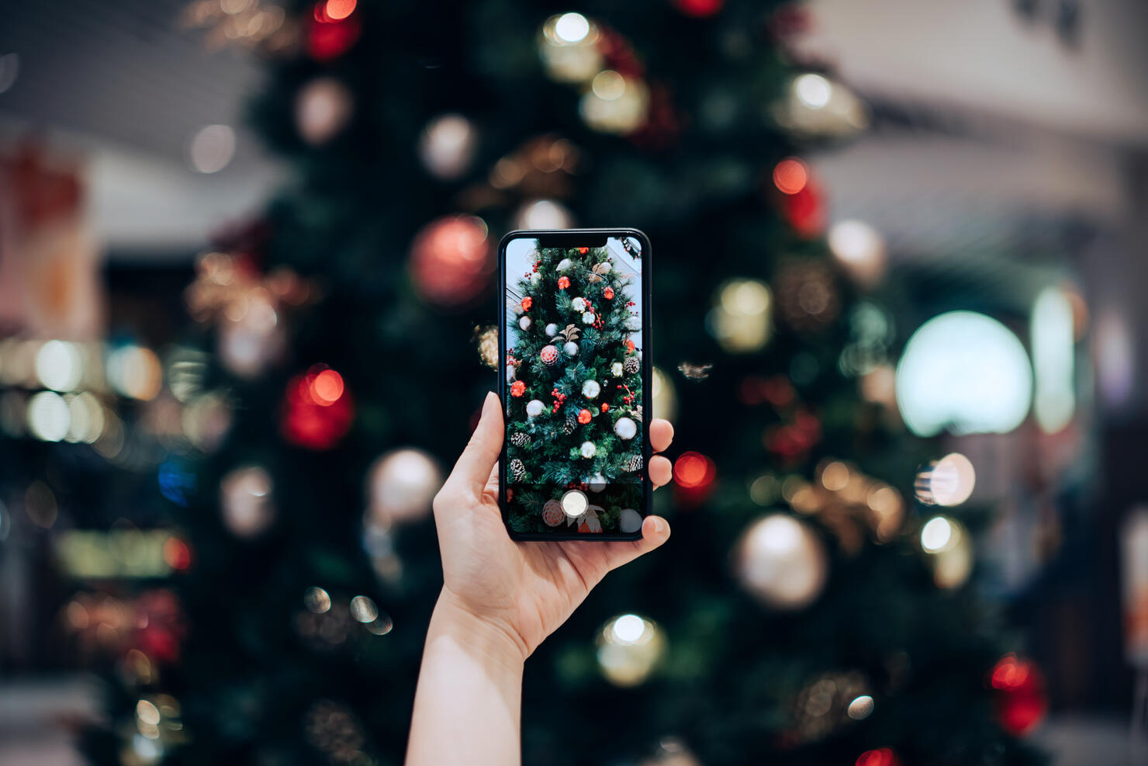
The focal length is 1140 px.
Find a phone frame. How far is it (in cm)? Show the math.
Location: (644, 366)
Edges: (580, 229), (587, 541)
Size in pixels = √((587 − 580)² + (541 − 229)²) = 312 px
Actual size ≈ 14.5 cm
Distance = focal length × actual size / size in pixels = 1140 × 14.5 / 312 = 53.0 cm
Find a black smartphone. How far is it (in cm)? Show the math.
Location: (574, 383)
Edges: (574, 229), (574, 538)
Size in pixels = 538 − 229 = 309 px
Actual size ≈ 14.3 cm
Distance = focal length × actual size / size in pixels = 1140 × 14.3 / 309 = 52.8 cm
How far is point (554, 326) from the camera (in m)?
0.526
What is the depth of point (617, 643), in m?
0.775
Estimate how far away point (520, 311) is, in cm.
52.9
